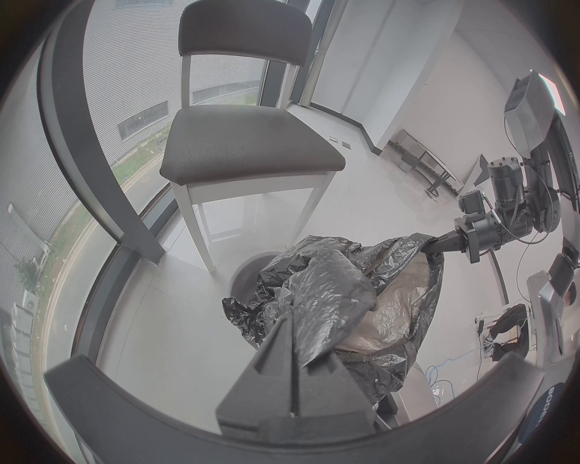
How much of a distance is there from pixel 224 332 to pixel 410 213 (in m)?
1.622

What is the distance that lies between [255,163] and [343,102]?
3264mm

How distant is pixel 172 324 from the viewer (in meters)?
0.397

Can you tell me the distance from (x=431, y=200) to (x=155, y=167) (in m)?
2.813

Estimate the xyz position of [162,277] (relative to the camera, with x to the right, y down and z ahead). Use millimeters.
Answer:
(-465, 163, 466)

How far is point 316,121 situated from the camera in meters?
1.931

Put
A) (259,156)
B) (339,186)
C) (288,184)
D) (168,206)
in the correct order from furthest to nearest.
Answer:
(339,186), (168,206), (288,184), (259,156)

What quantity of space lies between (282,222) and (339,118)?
296.5cm

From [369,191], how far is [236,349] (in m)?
1.336

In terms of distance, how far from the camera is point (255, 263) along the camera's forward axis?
374 mm

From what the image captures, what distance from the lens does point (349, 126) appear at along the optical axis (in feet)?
7.847

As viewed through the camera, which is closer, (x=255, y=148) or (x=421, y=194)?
(x=255, y=148)

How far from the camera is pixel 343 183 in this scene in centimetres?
111.9

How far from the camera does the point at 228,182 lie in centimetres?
24.4

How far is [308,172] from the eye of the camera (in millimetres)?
302

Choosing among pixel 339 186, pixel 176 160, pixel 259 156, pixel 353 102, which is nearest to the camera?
pixel 176 160

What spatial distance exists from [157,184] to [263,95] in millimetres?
1225

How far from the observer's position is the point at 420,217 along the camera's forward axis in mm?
1268

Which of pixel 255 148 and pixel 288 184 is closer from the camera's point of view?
pixel 255 148

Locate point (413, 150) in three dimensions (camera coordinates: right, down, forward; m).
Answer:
(2.405, -1.605, 2.338)

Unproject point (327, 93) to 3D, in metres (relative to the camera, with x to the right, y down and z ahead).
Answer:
(0.682, -2.536, 2.218)

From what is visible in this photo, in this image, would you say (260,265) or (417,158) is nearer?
(260,265)

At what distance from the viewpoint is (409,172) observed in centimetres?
201.2
